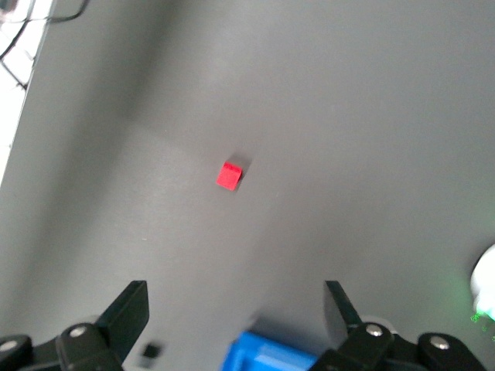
(1) Judging by the image, how wide do you think the red cube at (230, 173) is? No need to be exact.
Solution: My estimate is 38 millimetres.
(2) Depth estimate for the red cube at (230, 173), please. No need to be exact.
Solution: Maybe 561 millimetres.
